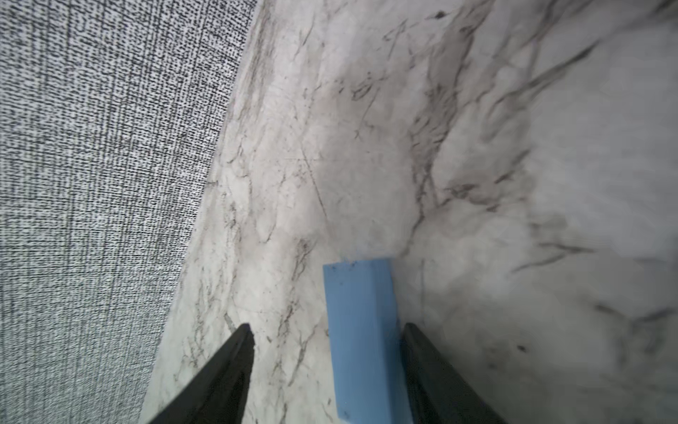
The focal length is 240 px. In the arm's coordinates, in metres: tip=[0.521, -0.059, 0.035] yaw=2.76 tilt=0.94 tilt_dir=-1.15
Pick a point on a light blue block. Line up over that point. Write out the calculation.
Light blue block: pixel (368, 383)
Going straight down, the gripper lands at: (364, 322)
Gap right in the image ≈ 0.016 m
Gap up in the image ≈ -0.012 m
Image right, in the arm's axes = (cos(yaw), sin(yaw)) = (cos(2.76), sin(2.76)) = (-0.928, 0.372)
Image up, in the arm's axes = (-sin(yaw), cos(yaw)) = (-0.372, -0.928)
Move = gap right × image right + gap up × image up = 0.016 × (-0.928, 0.372) + (-0.012) × (-0.372, -0.928) = (-0.010, 0.017) m
Target = tip + move = (0.521, -0.059) + (-0.010, 0.017) = (0.511, -0.042) m
Distance to move = √((-0.010)² + 0.017²) = 0.01972 m
Lined up before the move (within 0.02 m)? 0.01972 < 0.02, so yes
